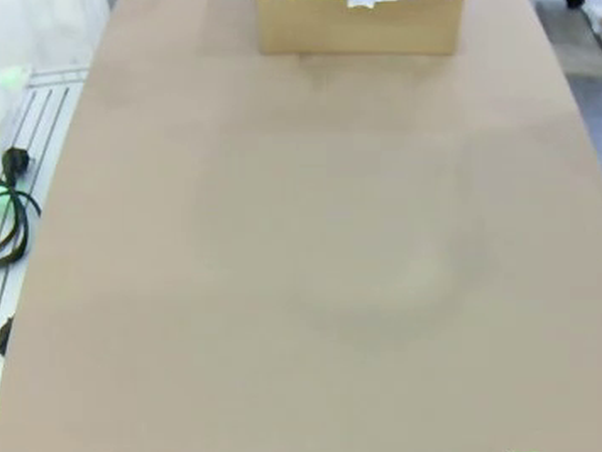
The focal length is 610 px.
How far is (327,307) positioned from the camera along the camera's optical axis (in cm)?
52.9

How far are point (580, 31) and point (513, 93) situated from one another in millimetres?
1969

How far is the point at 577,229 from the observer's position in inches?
22.49

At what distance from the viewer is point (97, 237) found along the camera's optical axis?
587mm

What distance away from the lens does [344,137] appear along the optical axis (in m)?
0.653

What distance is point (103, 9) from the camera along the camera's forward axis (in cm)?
206.9

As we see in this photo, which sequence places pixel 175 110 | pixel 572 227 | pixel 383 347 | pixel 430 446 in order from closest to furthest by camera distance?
pixel 430 446 < pixel 383 347 < pixel 572 227 < pixel 175 110

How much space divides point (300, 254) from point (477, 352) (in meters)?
0.182

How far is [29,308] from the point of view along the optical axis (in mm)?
540

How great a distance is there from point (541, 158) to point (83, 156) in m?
0.500

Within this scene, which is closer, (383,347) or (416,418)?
(416,418)

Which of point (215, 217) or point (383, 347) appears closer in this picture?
point (383, 347)

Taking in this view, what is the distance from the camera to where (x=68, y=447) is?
0.458 metres

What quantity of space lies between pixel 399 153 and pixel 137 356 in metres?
0.333

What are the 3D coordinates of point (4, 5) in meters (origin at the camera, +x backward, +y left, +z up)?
(-1.795, 0.976, 0.749)

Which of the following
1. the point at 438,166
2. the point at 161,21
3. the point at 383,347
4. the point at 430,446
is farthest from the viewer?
the point at 161,21

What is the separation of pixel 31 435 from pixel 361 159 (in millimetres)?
413

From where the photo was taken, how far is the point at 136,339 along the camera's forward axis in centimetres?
51.6

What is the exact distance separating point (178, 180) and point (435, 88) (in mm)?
312

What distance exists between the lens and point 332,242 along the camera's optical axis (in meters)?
0.569

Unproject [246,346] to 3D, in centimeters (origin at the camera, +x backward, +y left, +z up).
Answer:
(-50.9, 4.7, -10.0)

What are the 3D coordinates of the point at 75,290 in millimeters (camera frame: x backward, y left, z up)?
(-551, 212, -56)

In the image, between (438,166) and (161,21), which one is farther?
(161,21)
